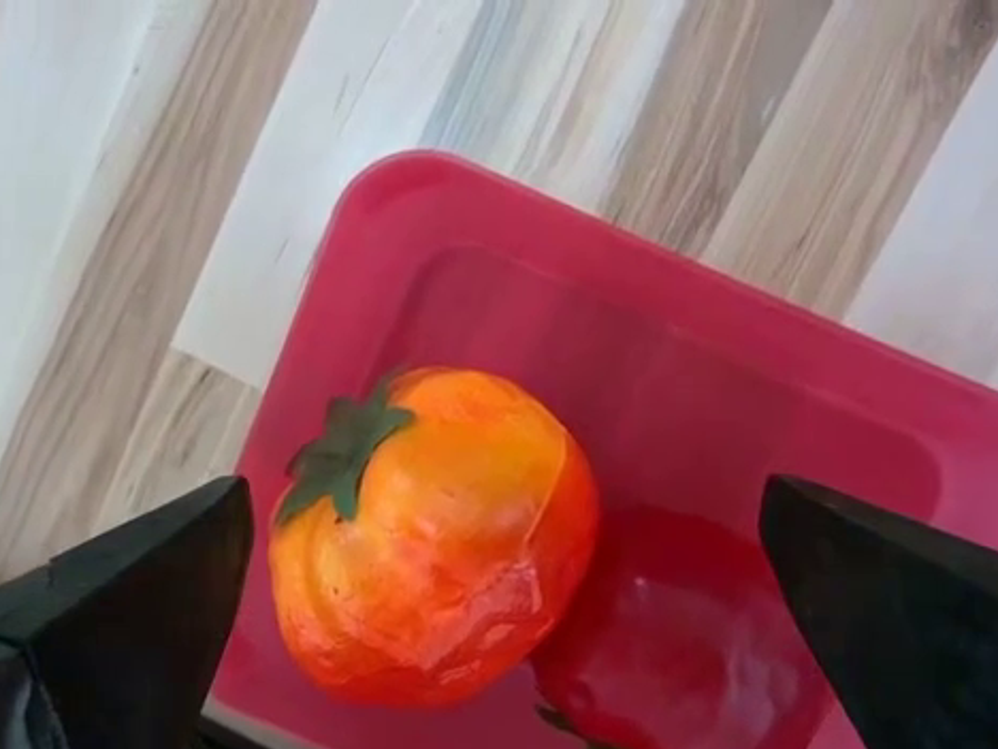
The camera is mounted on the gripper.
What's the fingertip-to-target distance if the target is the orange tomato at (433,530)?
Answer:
2.3 centimetres
